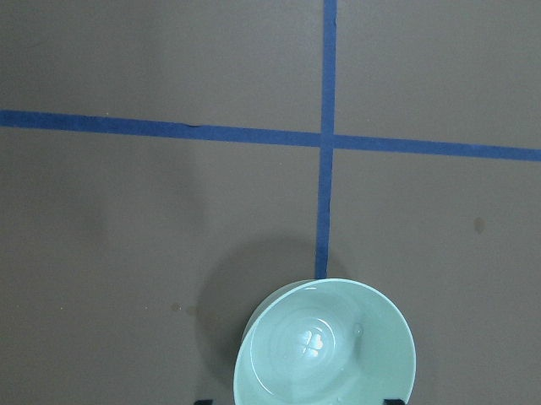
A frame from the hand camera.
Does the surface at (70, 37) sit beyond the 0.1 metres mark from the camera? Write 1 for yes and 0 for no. 1
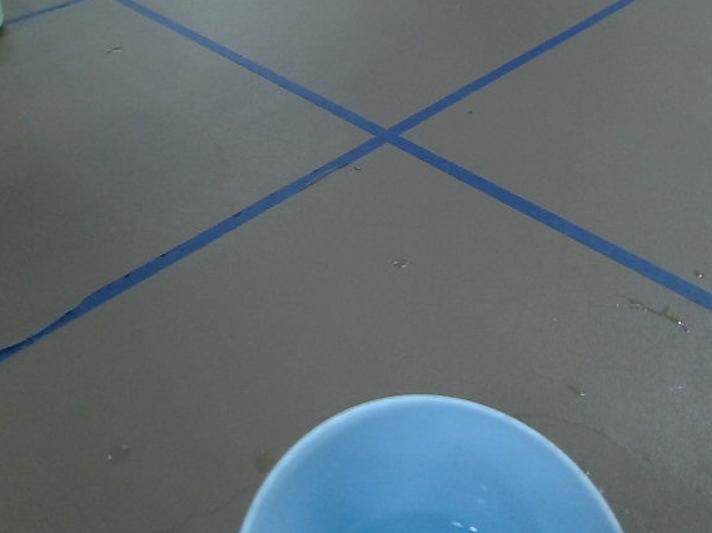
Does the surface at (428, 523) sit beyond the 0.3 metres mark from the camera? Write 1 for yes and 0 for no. 0
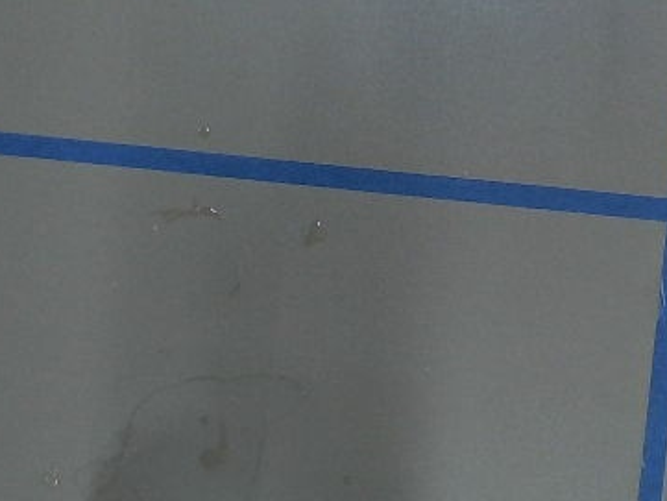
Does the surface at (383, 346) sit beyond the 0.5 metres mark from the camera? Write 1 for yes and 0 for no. 0
